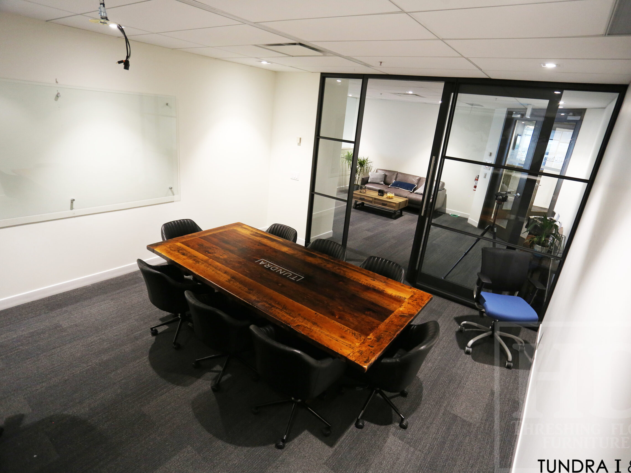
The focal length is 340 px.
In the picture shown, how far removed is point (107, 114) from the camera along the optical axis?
12.7ft

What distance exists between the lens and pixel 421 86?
4.93 meters

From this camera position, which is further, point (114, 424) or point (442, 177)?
point (442, 177)

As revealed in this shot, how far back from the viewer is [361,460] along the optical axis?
2.33 metres

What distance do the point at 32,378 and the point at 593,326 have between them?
3816mm

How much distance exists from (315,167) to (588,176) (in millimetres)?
3526

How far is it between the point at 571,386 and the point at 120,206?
4.61m

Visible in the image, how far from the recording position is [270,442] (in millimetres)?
2410

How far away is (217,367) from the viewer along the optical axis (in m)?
3.06

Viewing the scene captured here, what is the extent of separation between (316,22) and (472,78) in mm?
2474

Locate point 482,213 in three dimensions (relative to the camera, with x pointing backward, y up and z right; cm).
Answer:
(-422, 29, 211)

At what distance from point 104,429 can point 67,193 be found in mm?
2561

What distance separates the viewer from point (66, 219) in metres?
3.83

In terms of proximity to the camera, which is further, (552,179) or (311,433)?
(552,179)

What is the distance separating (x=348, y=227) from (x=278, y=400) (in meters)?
3.76

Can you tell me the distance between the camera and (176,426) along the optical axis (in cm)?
248

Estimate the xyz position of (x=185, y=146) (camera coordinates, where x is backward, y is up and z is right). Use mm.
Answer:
(-4758, 1240, -1796)

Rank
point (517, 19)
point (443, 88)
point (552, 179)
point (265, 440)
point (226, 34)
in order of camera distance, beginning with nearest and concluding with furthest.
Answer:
1. point (517, 19)
2. point (265, 440)
3. point (226, 34)
4. point (552, 179)
5. point (443, 88)

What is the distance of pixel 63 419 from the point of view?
2462 millimetres

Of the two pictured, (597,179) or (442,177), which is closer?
(597,179)

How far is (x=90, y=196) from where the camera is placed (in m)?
3.96

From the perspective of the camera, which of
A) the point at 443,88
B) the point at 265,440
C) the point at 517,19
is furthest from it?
the point at 443,88

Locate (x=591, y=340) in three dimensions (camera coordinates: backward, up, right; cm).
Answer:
(-147, -46, 123)
